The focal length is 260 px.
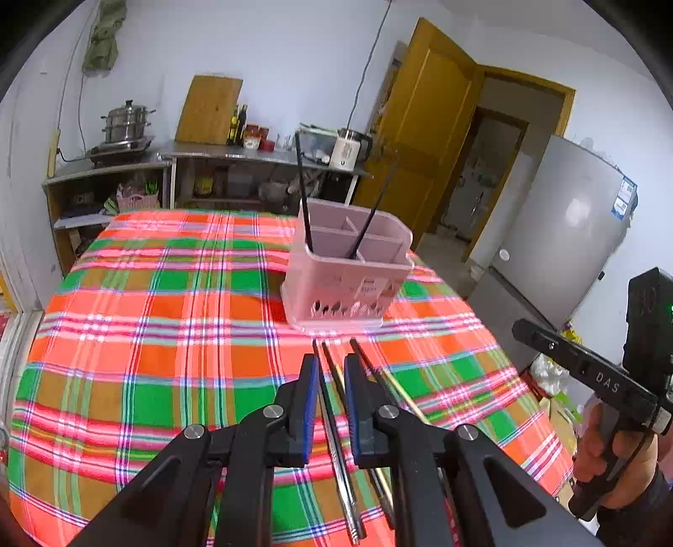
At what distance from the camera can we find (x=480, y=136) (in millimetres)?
2731

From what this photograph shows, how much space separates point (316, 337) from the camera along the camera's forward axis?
0.332 metres

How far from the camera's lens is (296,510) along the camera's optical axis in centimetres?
16.1

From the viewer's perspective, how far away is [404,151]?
1.533 metres

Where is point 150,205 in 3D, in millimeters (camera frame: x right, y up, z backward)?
(-886, 432, -969)

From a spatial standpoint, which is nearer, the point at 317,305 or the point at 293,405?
the point at 293,405

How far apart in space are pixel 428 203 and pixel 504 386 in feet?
6.376

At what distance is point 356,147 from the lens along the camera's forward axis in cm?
128.1

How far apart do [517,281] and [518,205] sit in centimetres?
195.2

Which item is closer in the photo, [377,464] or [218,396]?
[377,464]

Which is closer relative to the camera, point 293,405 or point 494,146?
point 293,405

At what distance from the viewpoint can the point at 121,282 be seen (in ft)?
0.923

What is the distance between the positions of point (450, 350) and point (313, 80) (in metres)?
1.769

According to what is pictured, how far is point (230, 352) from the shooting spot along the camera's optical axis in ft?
0.889

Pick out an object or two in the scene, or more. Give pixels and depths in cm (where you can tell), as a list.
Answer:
- white kettle [347,150]: 127.9 cm
- yellow door [425,126]: 145.0 cm
- wooden cutting board [209,110]: 110.4 cm
- steel steamer pot [126,122]

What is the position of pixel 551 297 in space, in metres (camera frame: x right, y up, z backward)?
(0.952, -0.013, -0.836)

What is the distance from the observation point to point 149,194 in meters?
0.946

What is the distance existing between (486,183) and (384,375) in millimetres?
4259
